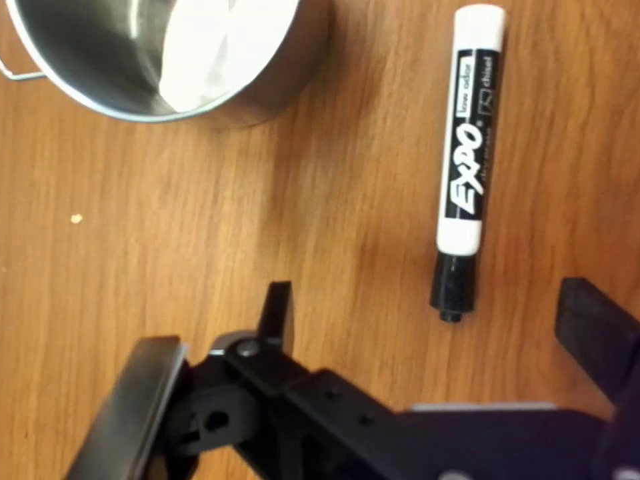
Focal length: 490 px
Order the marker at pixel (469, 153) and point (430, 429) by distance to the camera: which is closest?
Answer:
point (430, 429)
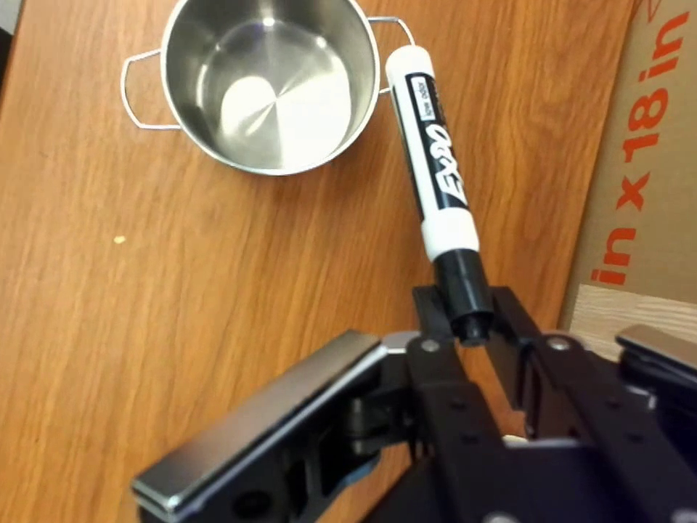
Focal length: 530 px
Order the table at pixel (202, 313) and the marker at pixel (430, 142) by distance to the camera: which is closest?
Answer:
the marker
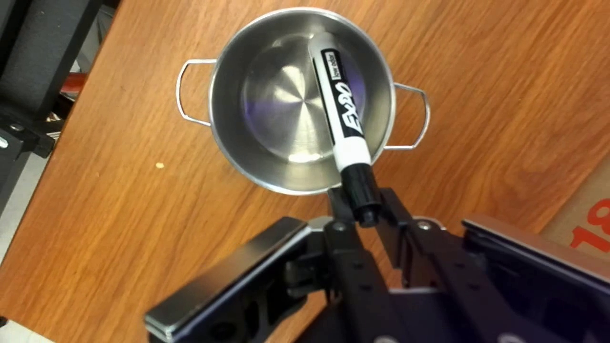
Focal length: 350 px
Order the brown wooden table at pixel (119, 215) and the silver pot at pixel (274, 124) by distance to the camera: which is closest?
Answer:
the silver pot
